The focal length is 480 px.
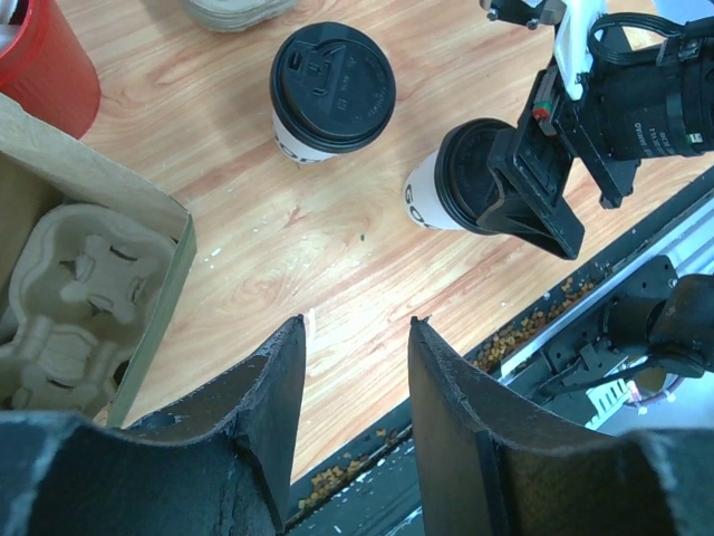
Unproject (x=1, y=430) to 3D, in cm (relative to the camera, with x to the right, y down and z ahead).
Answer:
(-2.5, 1.1, 3.4)

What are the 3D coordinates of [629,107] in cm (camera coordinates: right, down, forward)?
(13.6, -8.0, 23.8)

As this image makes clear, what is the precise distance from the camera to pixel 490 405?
0.275ft

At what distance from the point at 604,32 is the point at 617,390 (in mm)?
426

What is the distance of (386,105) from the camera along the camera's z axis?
1.120 ft

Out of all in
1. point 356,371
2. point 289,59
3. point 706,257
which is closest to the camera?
point 289,59

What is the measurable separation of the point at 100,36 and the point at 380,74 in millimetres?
239

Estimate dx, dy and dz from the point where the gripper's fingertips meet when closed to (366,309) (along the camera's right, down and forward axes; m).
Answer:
(0.009, 0.021, 0.307)

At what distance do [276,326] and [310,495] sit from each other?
164 millimetres

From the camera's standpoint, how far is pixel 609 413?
1.757 ft

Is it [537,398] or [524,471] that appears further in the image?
[537,398]

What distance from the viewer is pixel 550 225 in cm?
27.3

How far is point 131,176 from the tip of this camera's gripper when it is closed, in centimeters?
8.8

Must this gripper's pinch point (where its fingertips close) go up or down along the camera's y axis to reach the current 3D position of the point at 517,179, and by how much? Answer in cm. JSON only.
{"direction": "up", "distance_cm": 6.4}

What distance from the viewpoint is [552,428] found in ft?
0.24

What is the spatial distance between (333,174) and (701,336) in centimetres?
35.0

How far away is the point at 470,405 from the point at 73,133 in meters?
0.40

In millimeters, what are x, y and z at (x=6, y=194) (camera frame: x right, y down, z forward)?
(-205, -43, 282)

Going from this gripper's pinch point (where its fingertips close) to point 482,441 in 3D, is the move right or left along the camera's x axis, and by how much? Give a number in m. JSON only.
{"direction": "right", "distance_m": 0.017}

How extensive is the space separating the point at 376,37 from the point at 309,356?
1.016ft

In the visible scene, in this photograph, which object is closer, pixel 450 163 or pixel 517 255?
pixel 450 163

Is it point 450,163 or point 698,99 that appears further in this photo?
point 450,163

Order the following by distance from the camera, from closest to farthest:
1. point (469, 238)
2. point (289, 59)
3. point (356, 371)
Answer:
point (289, 59) → point (356, 371) → point (469, 238)

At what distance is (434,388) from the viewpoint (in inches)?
3.81

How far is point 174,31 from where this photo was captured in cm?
41.2

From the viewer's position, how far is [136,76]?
0.40 metres

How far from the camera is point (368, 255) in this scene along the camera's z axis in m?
0.46
